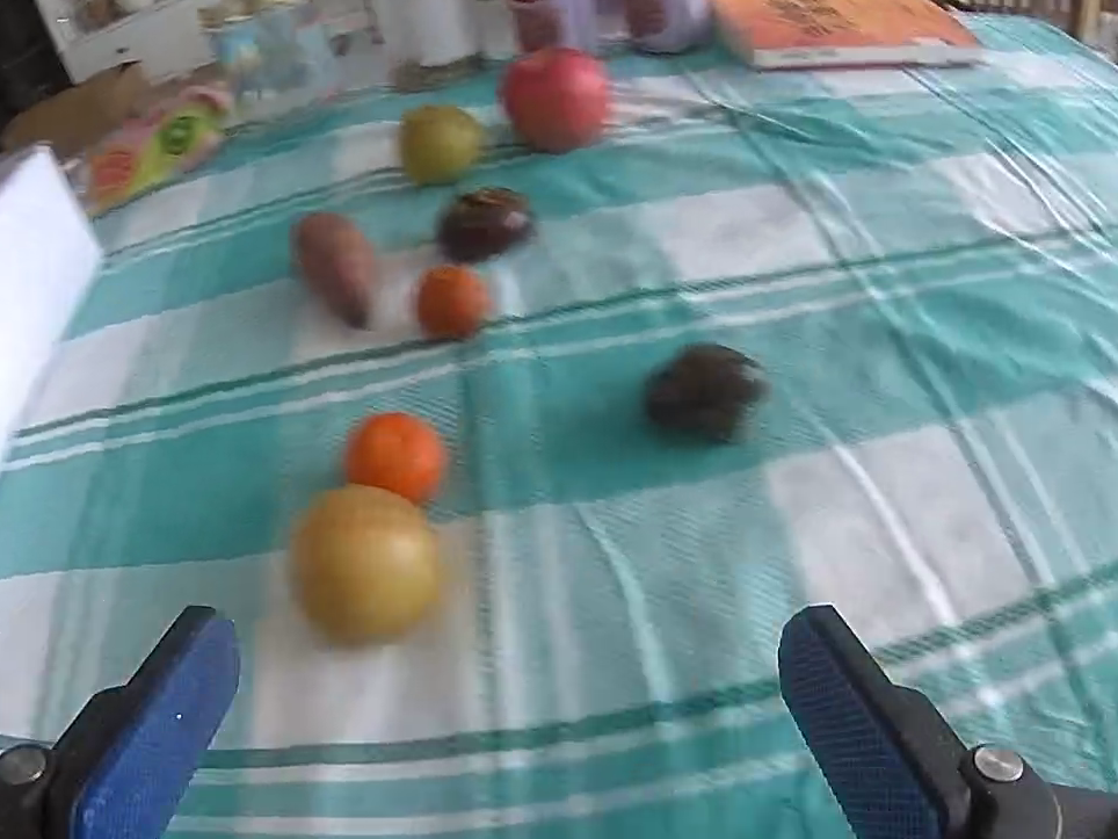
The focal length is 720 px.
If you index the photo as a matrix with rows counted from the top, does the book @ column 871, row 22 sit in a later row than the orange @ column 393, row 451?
no

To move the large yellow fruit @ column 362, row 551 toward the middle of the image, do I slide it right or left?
right

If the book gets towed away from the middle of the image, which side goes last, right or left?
left

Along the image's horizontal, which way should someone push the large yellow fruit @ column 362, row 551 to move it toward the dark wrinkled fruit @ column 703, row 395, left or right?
right

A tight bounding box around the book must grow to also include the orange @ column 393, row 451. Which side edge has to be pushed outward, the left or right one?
left

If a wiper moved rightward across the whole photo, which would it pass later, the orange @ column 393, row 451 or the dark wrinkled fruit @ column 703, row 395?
the dark wrinkled fruit

